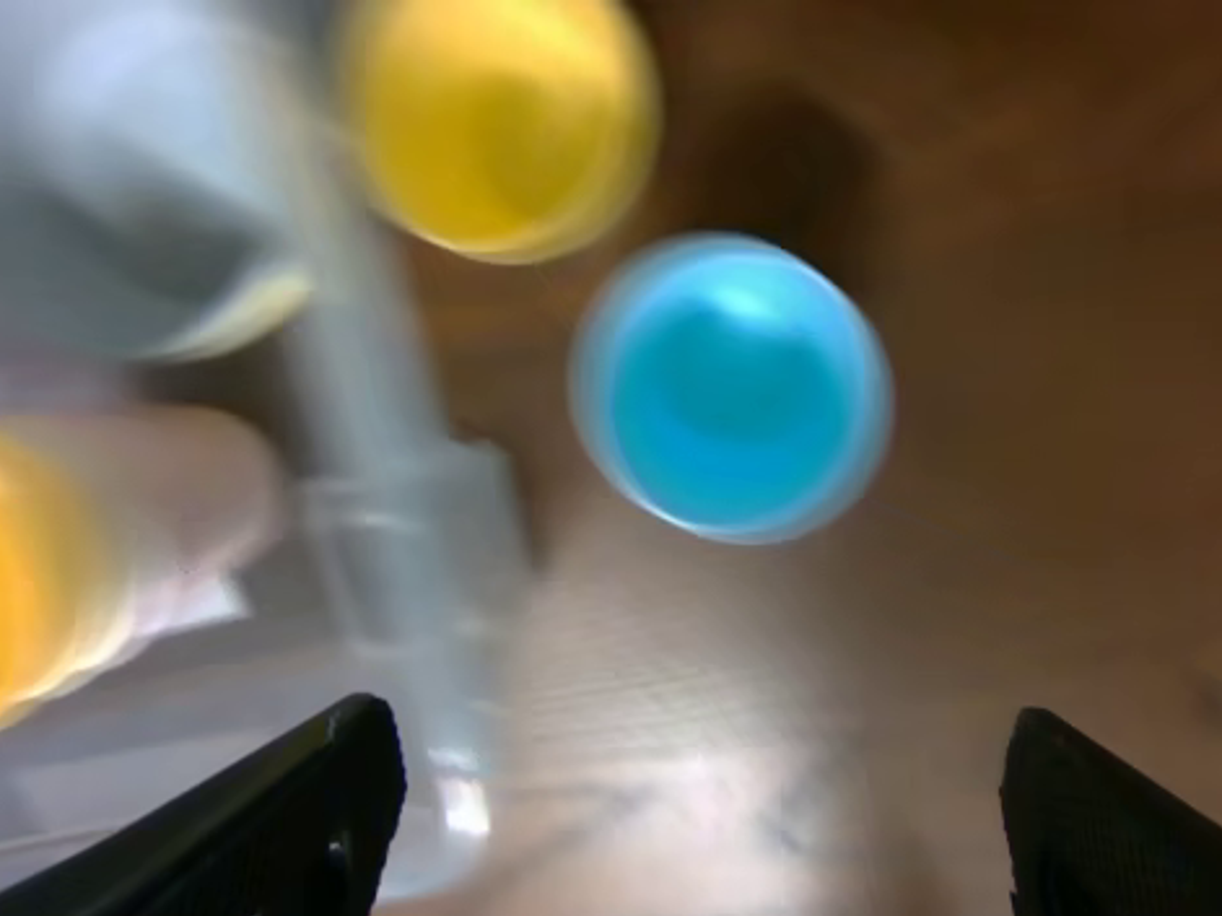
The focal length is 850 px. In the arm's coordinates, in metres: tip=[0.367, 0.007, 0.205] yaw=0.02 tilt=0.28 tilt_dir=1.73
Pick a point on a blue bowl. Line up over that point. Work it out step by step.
Blue bowl: at (730, 367)
Where the gripper would land: (714, 516)
Error right in the image ≈ 0.004 m
Error up in the image ≈ 0.038 m
Image right, in the arm's axes = (cos(yaw), sin(yaw)) = (cos(0.02), sin(0.02)) = (1.000, 0.020)
Image up, in the arm's axes = (-sin(yaw), cos(yaw)) = (-0.020, 1.000)
Move = error right × image right + error up × image up = 0.004 × (1.000, 0.020) + 0.038 × (-0.020, 1.000) = (0.003, 0.038) m
New position = tip + move = (0.367, 0.007) + (0.003, 0.038) = (0.370, 0.045) m
Length of the move = √(0.003² + 0.038²) = 0.038 m
Lined up already (within 0.02 m)? 0.038 ≥ 0.02, so no
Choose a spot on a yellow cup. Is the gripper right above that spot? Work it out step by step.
Yellow cup: at (499, 86)
Where the gripper would land: (714, 516)
Error right in the image ≈ -0.069 m
Error up in the image ≈ 0.126 m
Image right, in the arm's axes = (cos(yaw), sin(yaw)) = (cos(0.02), sin(0.02)) = (1.000, 0.020)
Image up, in the arm's axes = (-sin(yaw), cos(yaw)) = (-0.020, 1.000)
Move = error right × image right + error up × image up = -0.069 × (1.000, 0.020) + 0.126 × (-0.020, 1.000) = (-0.072, 0.125) m
New position = tip + move = (0.367, 0.007) + (-0.072, 0.125) = (0.295, 0.132) m
Length of the move = √((-0.072)² + 0.125²) = 0.144 m
Lined up (within 0.02 m)? 0.144 ≥ 0.02, so no
